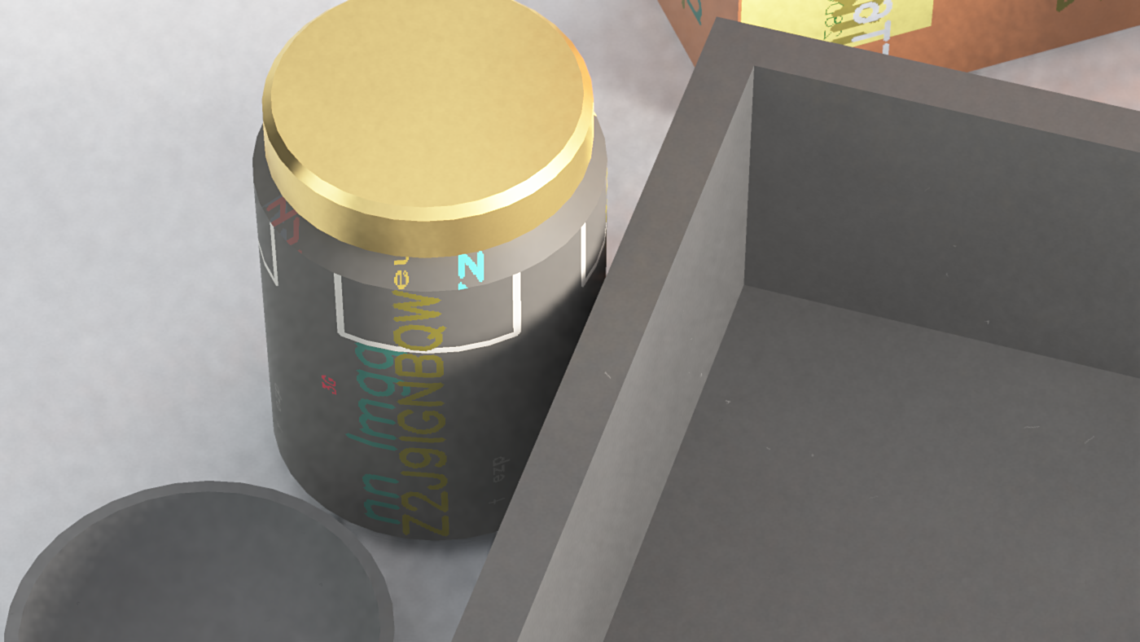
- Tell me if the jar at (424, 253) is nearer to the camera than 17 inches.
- No
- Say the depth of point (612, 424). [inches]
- Roughly 33.7 inches
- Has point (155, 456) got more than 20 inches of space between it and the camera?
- Yes
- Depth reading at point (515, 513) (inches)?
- Roughly 32.9 inches
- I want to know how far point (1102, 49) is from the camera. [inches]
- Roughly 40.5 inches
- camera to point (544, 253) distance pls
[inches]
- Roughly 34.0 inches
